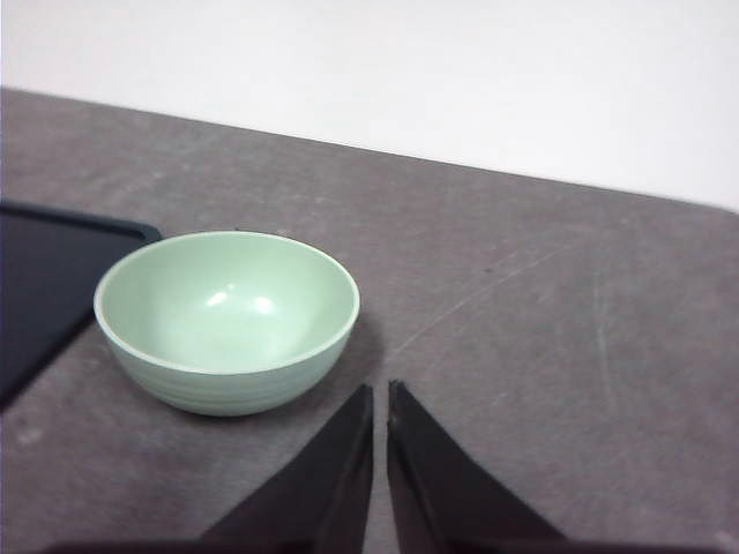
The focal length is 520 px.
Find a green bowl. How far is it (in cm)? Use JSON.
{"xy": [226, 319], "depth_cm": 34.9}
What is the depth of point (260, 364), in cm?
32.5
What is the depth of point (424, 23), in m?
0.636
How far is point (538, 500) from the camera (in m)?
0.264
